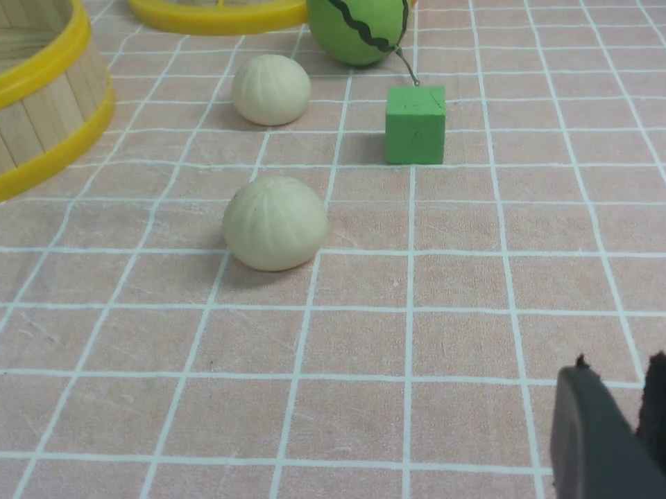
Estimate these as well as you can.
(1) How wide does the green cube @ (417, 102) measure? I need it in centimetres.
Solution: 3.6 cm
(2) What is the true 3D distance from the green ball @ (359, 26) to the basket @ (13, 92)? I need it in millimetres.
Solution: 226 mm
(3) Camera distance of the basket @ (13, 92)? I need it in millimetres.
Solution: 367 mm
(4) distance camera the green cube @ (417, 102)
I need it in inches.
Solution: 15.2 in
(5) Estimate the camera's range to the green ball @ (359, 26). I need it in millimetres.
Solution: 450 mm
